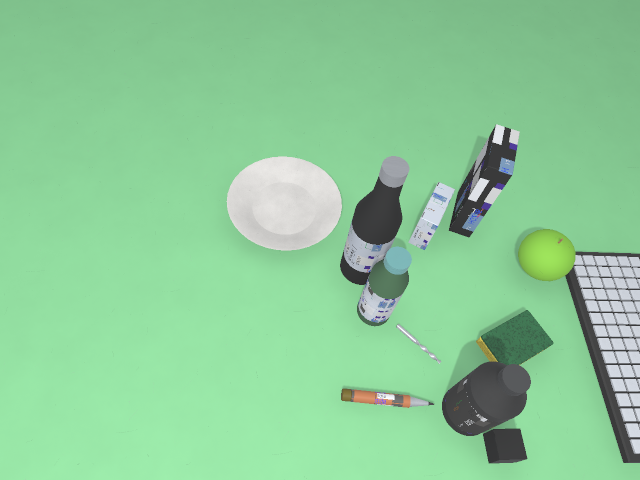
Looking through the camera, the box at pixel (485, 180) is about sixty-six centimetres away.
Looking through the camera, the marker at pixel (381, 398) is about sixty-two centimetres away.
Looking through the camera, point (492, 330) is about sixty-seven centimetres away.
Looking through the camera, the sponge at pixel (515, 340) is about sixty-six centimetres away.
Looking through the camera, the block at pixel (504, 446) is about fifty-eight centimetres away.
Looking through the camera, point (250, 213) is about seventy-five centimetres away.
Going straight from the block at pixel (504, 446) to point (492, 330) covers fifteen centimetres.
